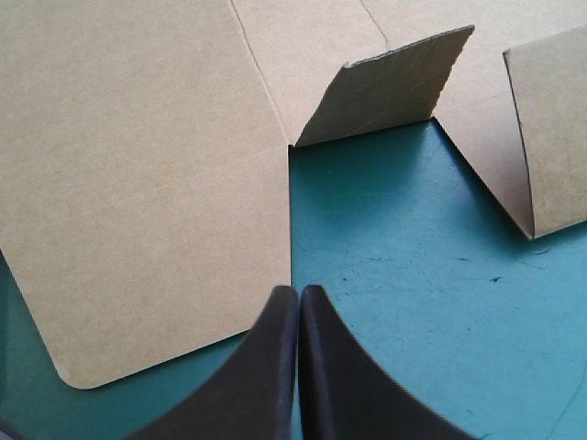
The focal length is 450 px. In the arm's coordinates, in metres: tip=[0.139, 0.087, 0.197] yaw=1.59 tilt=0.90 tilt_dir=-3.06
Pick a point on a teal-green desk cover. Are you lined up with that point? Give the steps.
Teal-green desk cover: pixel (468, 309)
Spot straight below the gripper: (307, 386)
Gap right in the image ≈ 0.084 m
Gap up in the image ≈ 0.039 m
Image right, in the arm's axes = (cos(yaw), sin(yaw)) = (cos(1.59), sin(1.59)) = (-0.019, 1.000)
Image up, in the arm's axes = (-sin(yaw), cos(yaw)) = (-1.000, -0.019)
Move = gap right * image right + gap up * image up = 0.084 * (-0.019, 1.000) + 0.039 * (-1.000, -0.019) = (-0.041, 0.083) m
New position = tip + move = (0.139, 0.087) + (-0.041, 0.083) = (0.098, 0.170) m
Length of the move = sqrt((-0.041)^2 + 0.083^2) = 0.093 m
Lined up (within 0.02 m)? 0.093 >= 0.02, so no
